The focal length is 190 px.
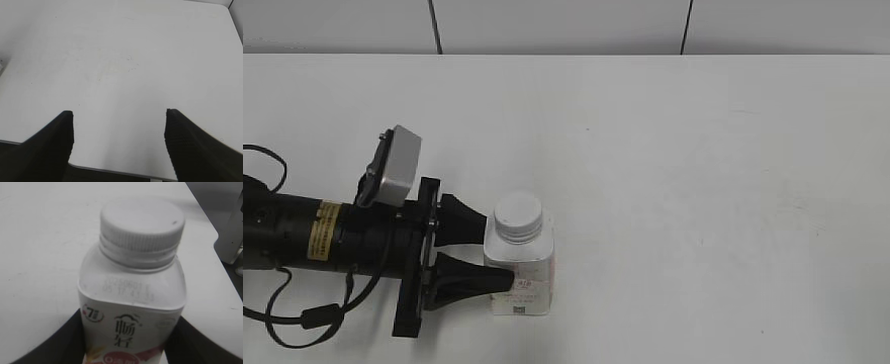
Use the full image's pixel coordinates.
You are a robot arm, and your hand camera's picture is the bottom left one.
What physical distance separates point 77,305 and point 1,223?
0.699 feet

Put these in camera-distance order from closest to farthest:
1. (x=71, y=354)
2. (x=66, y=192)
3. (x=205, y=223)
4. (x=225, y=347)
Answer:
(x=71, y=354) → (x=225, y=347) → (x=205, y=223) → (x=66, y=192)

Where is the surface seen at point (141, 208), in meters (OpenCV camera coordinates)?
(0.009, -0.027, 0.087)

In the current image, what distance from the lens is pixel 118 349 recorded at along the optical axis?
9.5cm

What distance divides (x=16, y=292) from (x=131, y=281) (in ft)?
0.52

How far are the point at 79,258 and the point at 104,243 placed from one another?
0.565 feet

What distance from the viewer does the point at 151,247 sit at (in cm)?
7.7

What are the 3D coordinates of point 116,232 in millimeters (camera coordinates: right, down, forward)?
(-2, -14, 76)

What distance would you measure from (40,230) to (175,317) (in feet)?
0.88

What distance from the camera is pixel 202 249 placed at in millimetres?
291

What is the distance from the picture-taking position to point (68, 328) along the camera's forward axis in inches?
3.63

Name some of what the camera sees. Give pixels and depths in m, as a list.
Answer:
- round white plastic cap [141, 224]: 0.077 m

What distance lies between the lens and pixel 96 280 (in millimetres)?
83

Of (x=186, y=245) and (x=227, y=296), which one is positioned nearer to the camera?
(x=227, y=296)

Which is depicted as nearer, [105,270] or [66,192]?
[105,270]

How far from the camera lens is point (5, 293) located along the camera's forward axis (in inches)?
7.54

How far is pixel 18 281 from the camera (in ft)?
0.68

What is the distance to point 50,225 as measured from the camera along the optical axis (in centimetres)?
30.9
